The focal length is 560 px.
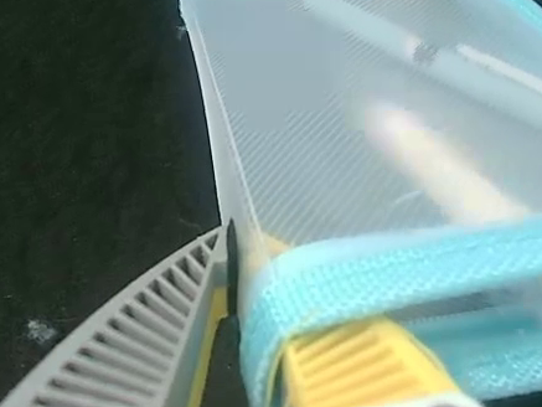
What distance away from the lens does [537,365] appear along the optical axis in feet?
0.413

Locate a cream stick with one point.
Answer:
[443, 171]

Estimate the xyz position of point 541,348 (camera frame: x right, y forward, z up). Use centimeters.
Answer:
(6.1, 12.7, -3.2)

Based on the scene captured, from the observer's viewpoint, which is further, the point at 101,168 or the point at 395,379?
the point at 101,168

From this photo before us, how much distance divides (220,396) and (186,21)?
168 mm

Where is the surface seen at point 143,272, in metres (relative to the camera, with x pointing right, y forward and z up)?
(-0.055, 0.249, -0.030)

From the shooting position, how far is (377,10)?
25.0 centimetres

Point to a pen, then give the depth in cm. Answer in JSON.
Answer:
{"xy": [453, 65], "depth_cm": 23.0}

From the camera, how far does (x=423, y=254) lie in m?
0.107

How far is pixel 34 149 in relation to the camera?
0.877ft

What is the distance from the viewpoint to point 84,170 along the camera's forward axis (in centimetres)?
26.4

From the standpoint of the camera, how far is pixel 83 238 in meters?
0.259

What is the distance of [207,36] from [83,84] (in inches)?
2.83

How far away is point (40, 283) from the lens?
25.6 centimetres

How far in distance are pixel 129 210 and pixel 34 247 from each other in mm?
45

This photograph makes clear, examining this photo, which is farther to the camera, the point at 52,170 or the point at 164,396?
the point at 52,170

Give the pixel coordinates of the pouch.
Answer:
(406, 120)

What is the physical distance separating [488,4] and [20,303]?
9.57 inches

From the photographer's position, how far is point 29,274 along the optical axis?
25.7cm

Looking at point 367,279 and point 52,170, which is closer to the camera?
point 367,279
